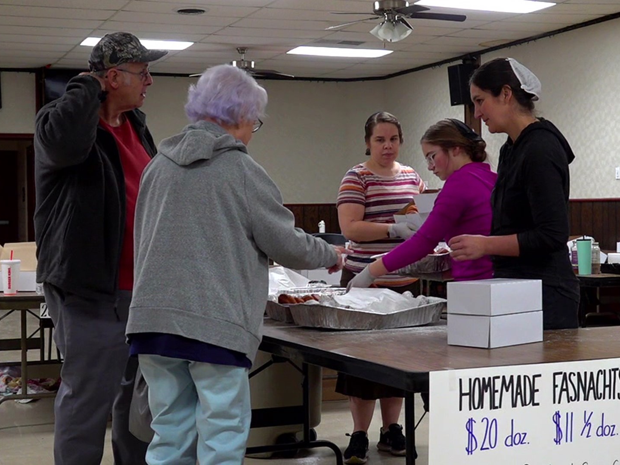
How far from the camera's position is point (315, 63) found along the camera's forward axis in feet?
37.6

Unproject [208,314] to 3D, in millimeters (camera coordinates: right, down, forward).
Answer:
(-230, 185, 2042)

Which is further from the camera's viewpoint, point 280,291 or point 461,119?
point 461,119

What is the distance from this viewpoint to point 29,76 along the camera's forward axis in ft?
38.0

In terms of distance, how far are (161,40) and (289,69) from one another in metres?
2.69

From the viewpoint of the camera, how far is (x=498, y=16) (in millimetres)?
8389

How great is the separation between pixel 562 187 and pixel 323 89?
35.5ft

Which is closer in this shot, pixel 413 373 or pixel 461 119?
pixel 413 373

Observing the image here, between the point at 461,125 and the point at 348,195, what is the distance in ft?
2.90

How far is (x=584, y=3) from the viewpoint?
7.80 meters

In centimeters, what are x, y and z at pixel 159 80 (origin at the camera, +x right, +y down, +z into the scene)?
(-203, -205, 1219)

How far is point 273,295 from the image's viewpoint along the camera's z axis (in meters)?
2.89

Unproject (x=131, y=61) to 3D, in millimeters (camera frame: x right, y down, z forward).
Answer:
(-526, -504, 2664)

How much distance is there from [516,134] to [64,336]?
1.41 metres

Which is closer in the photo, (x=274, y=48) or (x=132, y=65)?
(x=132, y=65)

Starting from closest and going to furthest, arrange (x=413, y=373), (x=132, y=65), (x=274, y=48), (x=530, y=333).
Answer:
1. (x=413, y=373)
2. (x=530, y=333)
3. (x=132, y=65)
4. (x=274, y=48)

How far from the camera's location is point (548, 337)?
2.34 metres

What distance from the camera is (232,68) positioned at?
2211 millimetres

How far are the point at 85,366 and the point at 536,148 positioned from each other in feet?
4.56

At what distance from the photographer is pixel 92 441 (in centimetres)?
257

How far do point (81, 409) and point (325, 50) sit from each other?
8.41 m

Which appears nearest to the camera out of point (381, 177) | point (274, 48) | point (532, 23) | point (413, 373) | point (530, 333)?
point (413, 373)

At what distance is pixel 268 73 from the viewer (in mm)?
9517
